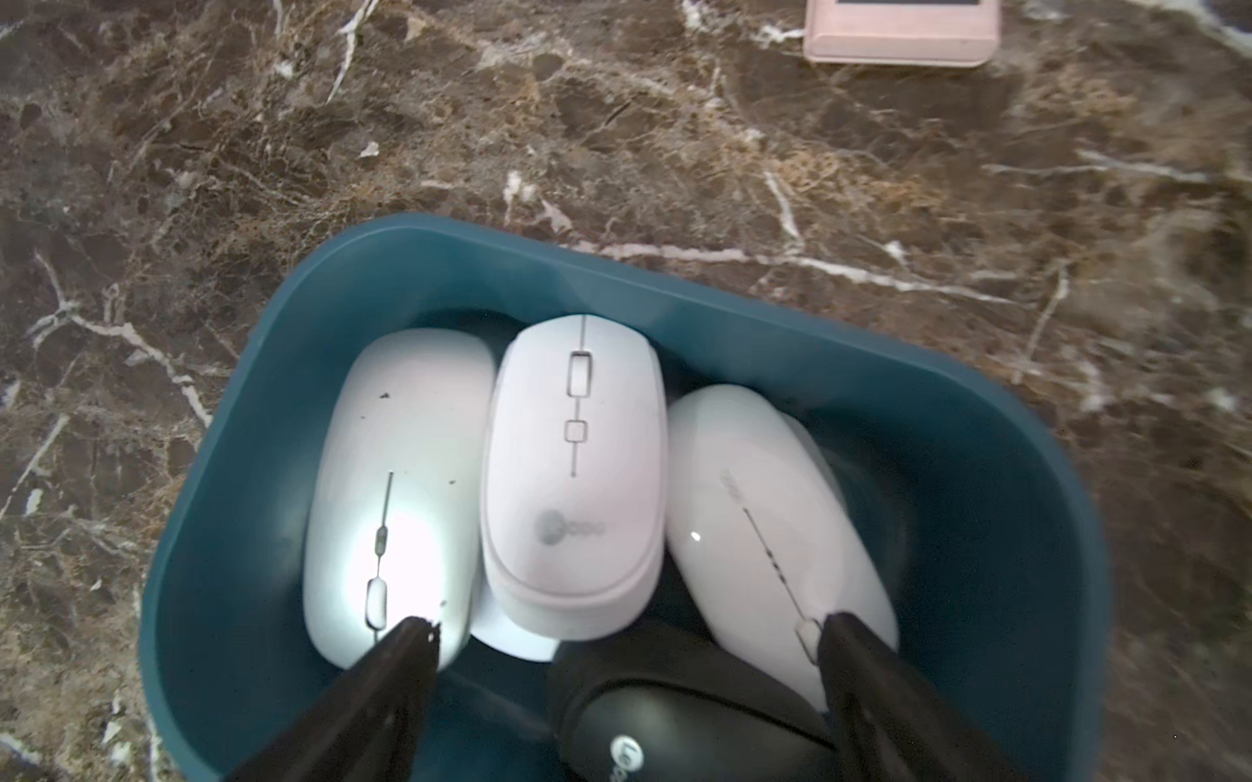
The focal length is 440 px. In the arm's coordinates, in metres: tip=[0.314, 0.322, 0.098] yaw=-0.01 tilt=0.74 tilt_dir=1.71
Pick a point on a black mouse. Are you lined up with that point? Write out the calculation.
Black mouse: at (662, 709)
Spot straight below the gripper: (641, 607)
Offset right in the picture ≈ 0.005 m
Offset up in the picture ≈ -0.025 m
Picture right, in the arm's axes = (cos(yaw), sin(yaw)) = (cos(-0.01), sin(-0.01)) = (1.000, -0.010)
Picture up, in the arm's axes = (-sin(yaw), cos(yaw)) = (0.010, 1.000)
Move = offset right * picture right + offset up * picture up = 0.005 * (1.000, -0.010) + (-0.025) * (0.010, 1.000) = (0.005, -0.025) m
Target = tip + move = (0.314, 0.322) + (0.005, -0.025) = (0.319, 0.297) m
Length of the move = sqrt(0.005^2 + (-0.025)^2) = 0.025 m
Lined up (within 0.02 m)? 0.025 >= 0.02, so no
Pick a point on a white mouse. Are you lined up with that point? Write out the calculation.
White mouse: at (767, 549)
Spot straight below the gripper: (641, 607)
Offset right in the picture ≈ 0.040 m
Offset up in the picture ≈ 0.016 m
Picture right, in the arm's axes = (cos(yaw), sin(yaw)) = (cos(-0.01), sin(-0.01)) = (1.000, -0.010)
Picture up, in the arm's axes = (-sin(yaw), cos(yaw)) = (0.010, 1.000)
Move = offset right * picture right + offset up * picture up = 0.040 * (1.000, -0.010) + 0.016 * (0.010, 1.000) = (0.040, 0.016) m
Target = tip + move = (0.314, 0.322) + (0.040, 0.016) = (0.354, 0.338) m
Length of the move = sqrt(0.040^2 + 0.016^2) = 0.043 m
Lined up (within 0.02 m)? 0.043 >= 0.02, so no
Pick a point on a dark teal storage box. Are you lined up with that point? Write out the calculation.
Dark teal storage box: at (1001, 584)
Spot straight below the gripper: (641, 607)
Offset right in the picture ≈ 0.105 m
Offset up in the picture ≈ 0.008 m
Picture right, in the arm's axes = (cos(yaw), sin(yaw)) = (cos(-0.01), sin(-0.01)) = (1.000, -0.010)
Picture up, in the arm's axes = (-sin(yaw), cos(yaw)) = (0.010, 1.000)
Move = offset right * picture right + offset up * picture up = 0.105 * (1.000, -0.010) + 0.008 * (0.010, 1.000) = (0.105, 0.007) m
Target = tip + move = (0.314, 0.322) + (0.105, 0.007) = (0.419, 0.329) m
Length of the move = sqrt(0.105^2 + 0.007^2) = 0.105 m
Lined up (within 0.02 m)? 0.105 >= 0.02, so no
